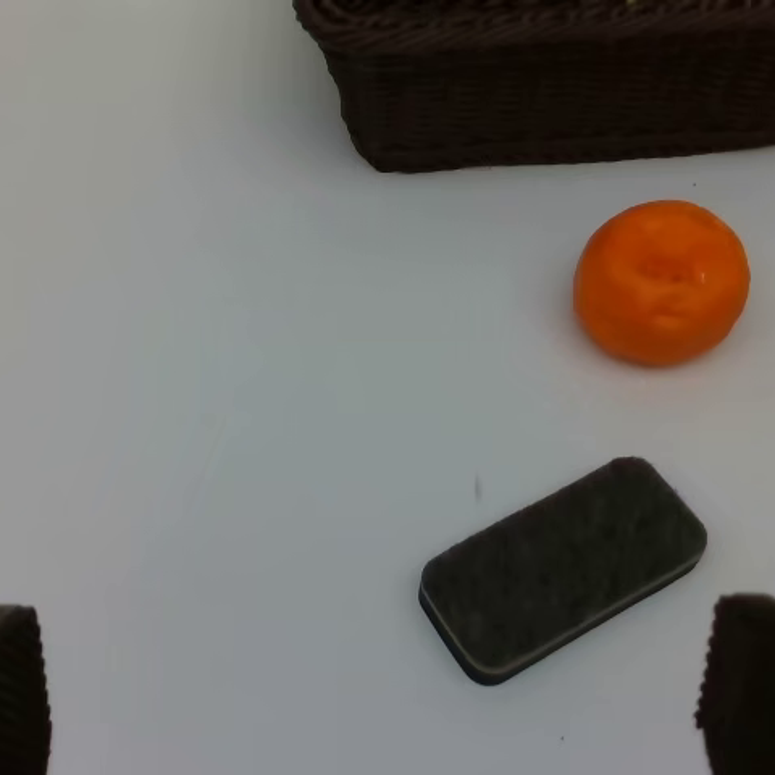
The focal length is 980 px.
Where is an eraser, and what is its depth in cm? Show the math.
Pixel: (564, 565)
Edge pixels: (440, 636), (678, 495)
Span in pixels = sqrt((678 - 440)^2 + (636 - 495)^2) = 277 px
Actual span: about 11.4 cm
Distance from the camera = focal length * actual span / span in pixels = 980 * 11.4 / 277 = 40.3 cm
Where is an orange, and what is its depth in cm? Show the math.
Pixel: (661, 283)
Edge pixels: (661, 201), (661, 367)
Span in pixels = 367 - 201 = 166 px
Actual span: about 7.5 cm
Distance from the camera = focal length * actual span / span in pixels = 980 * 7.5 / 166 = 44.3 cm
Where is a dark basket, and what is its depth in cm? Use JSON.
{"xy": [564, 97], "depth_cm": 48.0}
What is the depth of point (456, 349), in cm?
45.8
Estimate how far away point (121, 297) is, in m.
0.47
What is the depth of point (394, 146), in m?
0.50
